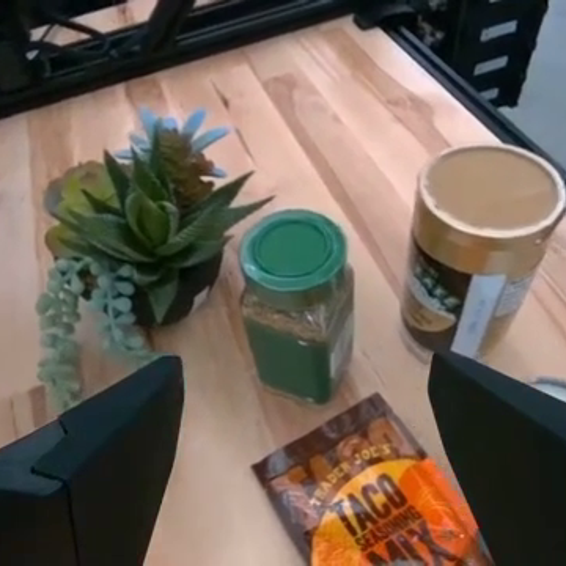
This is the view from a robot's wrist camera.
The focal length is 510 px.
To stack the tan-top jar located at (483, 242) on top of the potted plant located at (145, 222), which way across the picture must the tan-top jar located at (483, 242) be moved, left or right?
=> left
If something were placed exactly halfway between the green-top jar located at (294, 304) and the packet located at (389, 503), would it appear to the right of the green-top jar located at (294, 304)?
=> yes
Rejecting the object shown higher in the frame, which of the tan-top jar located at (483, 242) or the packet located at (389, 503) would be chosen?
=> the packet
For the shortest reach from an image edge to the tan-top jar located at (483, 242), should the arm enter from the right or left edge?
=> right
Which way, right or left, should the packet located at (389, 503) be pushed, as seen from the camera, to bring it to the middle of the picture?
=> left
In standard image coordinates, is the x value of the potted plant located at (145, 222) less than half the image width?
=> yes
